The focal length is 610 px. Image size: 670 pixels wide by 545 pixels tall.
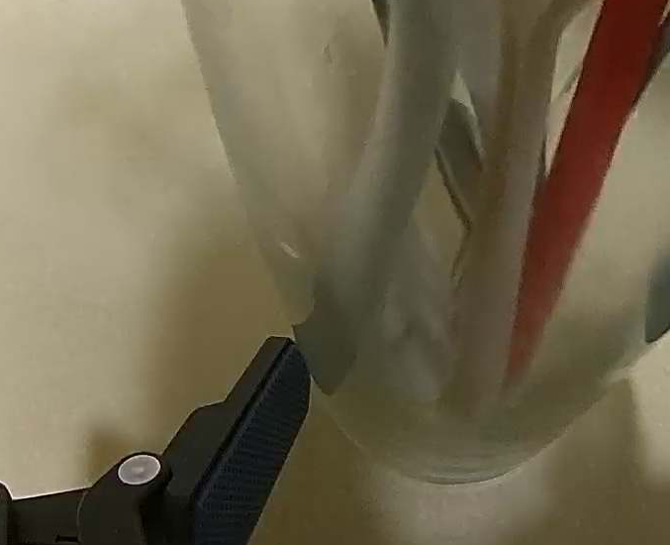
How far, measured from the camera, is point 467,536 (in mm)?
122

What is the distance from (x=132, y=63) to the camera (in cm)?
21.2

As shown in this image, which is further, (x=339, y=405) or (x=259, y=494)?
(x=339, y=405)

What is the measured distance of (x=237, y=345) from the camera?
0.15 metres

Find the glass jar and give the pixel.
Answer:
[562, 128]

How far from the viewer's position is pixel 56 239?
0.558 feet

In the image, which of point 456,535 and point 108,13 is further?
point 108,13

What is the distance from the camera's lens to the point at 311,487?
131mm

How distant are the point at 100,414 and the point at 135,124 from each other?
0.10 m

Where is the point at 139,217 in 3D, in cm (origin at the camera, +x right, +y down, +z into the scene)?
(-5.8, -1.4, 17.3)

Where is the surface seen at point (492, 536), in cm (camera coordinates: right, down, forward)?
(3.1, 5.8, 12.1)

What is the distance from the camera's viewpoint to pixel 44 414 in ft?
0.46

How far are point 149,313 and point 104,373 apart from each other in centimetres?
2.0

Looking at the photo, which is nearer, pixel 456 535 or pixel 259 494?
pixel 259 494

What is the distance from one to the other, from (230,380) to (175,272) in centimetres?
3.5

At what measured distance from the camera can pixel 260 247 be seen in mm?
173

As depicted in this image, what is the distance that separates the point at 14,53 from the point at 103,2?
46mm

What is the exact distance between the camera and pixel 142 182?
180 millimetres
